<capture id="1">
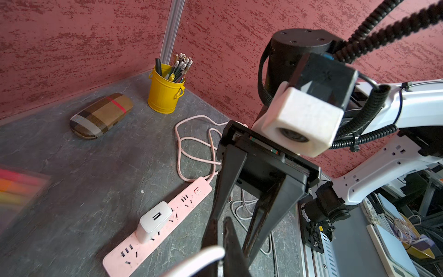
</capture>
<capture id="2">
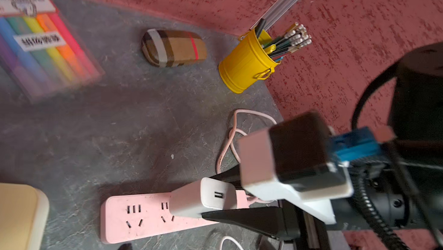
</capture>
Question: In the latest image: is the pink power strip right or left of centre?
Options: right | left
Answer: left

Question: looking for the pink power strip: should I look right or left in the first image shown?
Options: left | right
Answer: left

